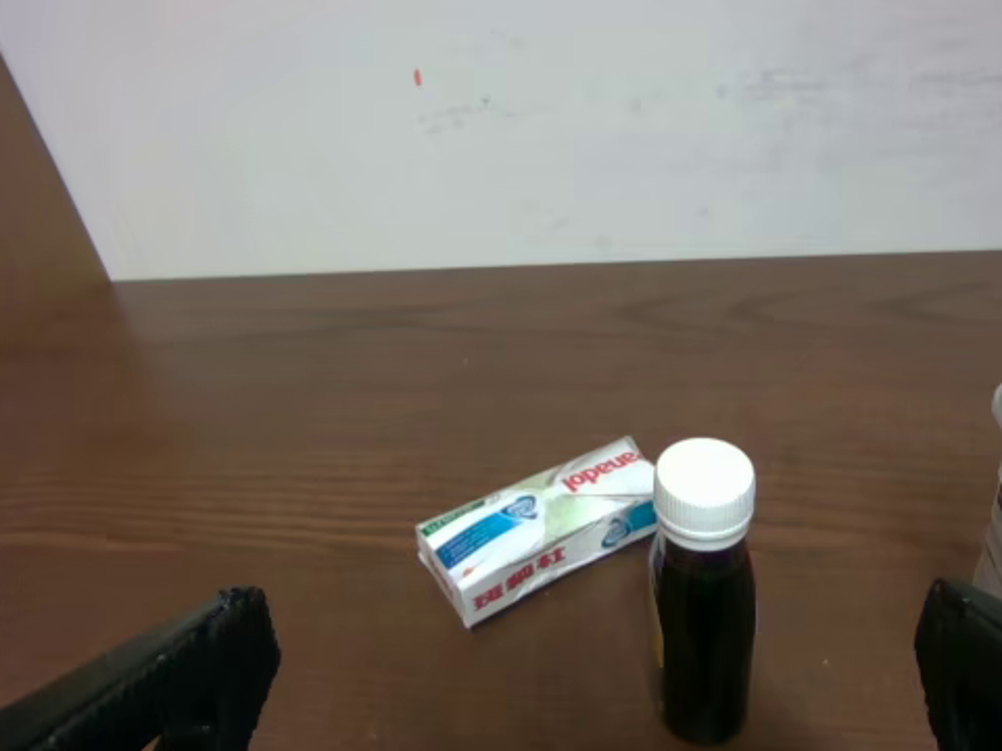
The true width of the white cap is 0.027 m.
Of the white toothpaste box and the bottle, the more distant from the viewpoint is the white toothpaste box.
